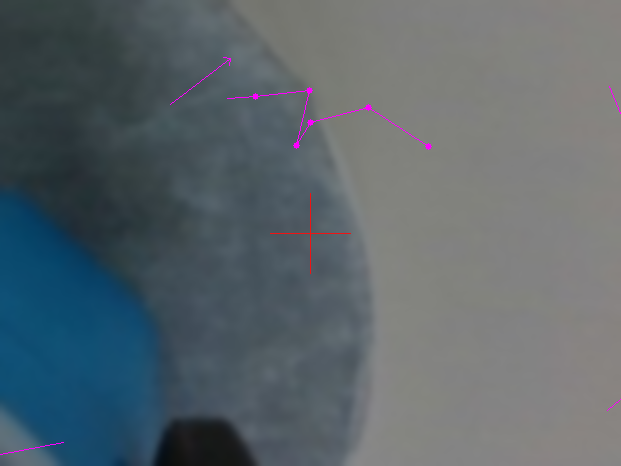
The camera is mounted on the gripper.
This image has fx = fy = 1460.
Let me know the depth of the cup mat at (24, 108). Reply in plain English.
Around 6.2 inches.
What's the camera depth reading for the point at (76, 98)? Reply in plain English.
Somewhere near 6.2 inches.
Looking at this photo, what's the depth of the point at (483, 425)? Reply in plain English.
Its depth is about 6.9 inches.
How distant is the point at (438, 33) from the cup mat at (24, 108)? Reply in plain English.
About 1.8 inches.
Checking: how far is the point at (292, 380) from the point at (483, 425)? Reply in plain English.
About 0.9 inches apart.
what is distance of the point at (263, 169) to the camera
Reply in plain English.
6.4 inches or so.
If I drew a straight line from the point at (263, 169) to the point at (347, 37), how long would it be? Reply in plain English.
Close to 0.7 inches.
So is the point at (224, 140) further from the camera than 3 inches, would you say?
Yes
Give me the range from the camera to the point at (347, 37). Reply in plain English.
Roughly 6.5 inches from the viewpoint.
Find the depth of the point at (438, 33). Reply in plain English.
That's 6.5 inches.
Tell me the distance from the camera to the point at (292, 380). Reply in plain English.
The depth is 6.6 inches.
